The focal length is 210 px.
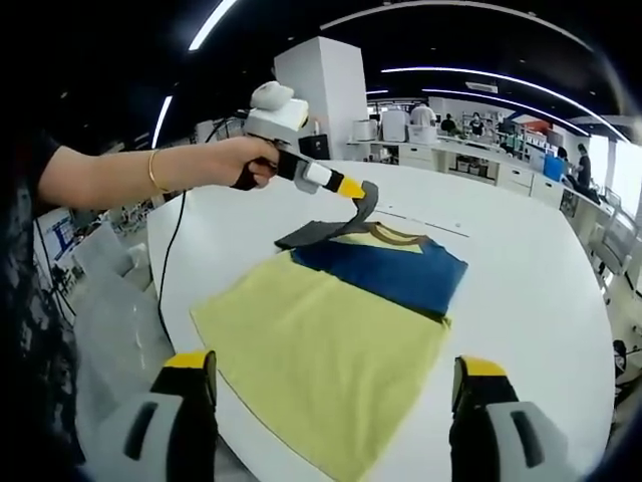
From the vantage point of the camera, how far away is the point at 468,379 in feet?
0.233

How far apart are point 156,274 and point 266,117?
51.0cm

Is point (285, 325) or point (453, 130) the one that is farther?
point (453, 130)

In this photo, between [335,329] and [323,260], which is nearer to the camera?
[335,329]

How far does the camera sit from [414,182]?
776 millimetres

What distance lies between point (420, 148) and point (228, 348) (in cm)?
237.7

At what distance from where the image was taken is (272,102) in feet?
0.588

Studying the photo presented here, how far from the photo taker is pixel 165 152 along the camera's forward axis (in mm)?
163

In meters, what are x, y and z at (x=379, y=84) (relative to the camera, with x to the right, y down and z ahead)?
(1.460, -5.231, 4.714)

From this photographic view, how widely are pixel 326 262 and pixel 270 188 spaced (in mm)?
670

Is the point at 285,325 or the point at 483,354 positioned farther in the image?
the point at 285,325

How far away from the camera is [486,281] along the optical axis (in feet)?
0.994

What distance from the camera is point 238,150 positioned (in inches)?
7.58

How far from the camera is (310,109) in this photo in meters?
2.292

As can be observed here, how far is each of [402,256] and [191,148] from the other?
378 millimetres

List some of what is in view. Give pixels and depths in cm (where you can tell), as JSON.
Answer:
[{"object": "T-shirt", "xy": [332, 310], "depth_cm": 29.9}, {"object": "big white table", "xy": [543, 292]}]

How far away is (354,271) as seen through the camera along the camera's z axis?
363 millimetres

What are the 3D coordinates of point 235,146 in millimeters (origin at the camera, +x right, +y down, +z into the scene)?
(-105, -121, 190)
